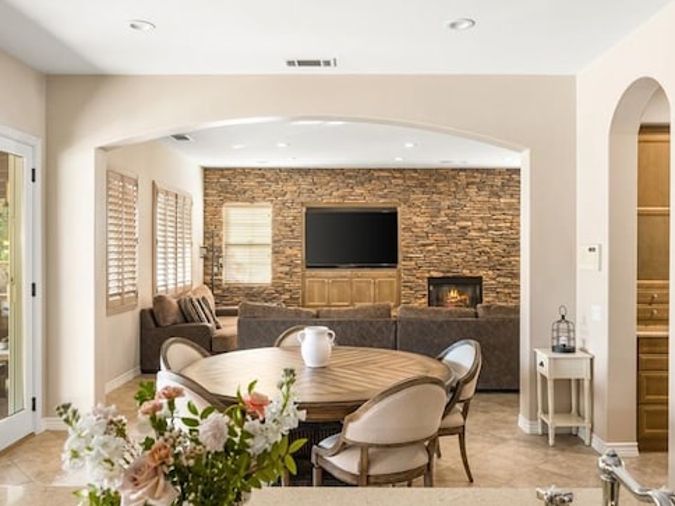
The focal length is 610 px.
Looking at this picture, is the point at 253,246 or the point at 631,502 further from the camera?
the point at 253,246

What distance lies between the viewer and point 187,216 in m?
9.00

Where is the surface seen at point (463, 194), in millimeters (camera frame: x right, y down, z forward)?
(2097, -971, 10088)

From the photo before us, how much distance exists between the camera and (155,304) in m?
7.12

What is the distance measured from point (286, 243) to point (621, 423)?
663 cm

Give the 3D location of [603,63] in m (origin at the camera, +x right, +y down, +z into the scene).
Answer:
(1.92, -1.37, 4.40)

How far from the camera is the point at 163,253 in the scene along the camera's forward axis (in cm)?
791

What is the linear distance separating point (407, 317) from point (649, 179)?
2.55 metres

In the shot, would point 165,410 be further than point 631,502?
No

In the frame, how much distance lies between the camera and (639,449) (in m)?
4.32

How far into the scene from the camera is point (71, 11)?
11.9 ft

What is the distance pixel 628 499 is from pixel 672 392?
237 centimetres

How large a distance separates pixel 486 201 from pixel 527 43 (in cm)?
610

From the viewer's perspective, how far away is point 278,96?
4.87 m

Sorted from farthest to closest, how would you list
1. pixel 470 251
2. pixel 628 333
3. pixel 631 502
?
pixel 470 251 > pixel 628 333 > pixel 631 502

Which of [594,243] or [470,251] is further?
[470,251]

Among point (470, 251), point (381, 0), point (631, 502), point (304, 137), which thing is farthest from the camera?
point (470, 251)

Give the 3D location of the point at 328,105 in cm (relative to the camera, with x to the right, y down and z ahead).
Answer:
(-7, -118, 487)

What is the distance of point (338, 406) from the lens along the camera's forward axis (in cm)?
279

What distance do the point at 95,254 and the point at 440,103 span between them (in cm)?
302

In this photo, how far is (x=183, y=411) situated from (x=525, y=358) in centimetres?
309

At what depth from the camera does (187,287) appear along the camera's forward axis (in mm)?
9039

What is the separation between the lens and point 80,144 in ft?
16.2
